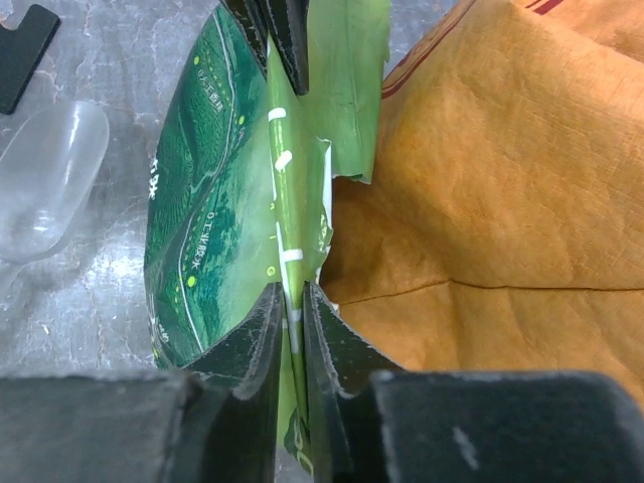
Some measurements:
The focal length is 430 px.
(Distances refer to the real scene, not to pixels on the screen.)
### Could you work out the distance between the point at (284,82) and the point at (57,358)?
About 25.1cm, straight-line.

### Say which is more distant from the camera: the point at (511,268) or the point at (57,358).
The point at (57,358) is the more distant one.

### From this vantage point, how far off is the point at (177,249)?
Depth: 20.5cm.

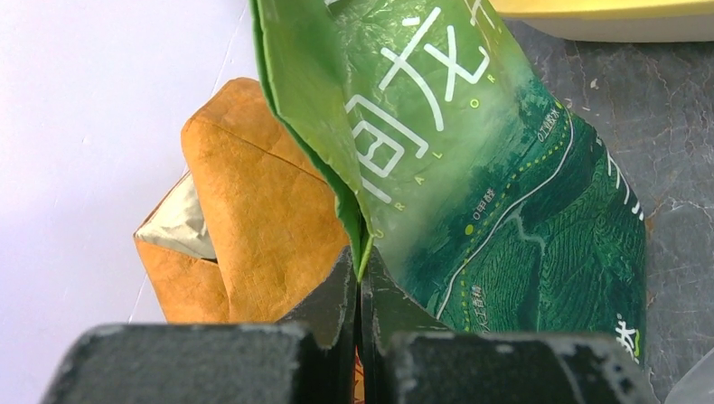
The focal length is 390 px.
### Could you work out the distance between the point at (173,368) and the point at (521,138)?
About 16.9cm, straight-line.

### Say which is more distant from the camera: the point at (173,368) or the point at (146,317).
The point at (146,317) is the more distant one.

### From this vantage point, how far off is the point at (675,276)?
Depth: 23.7cm.

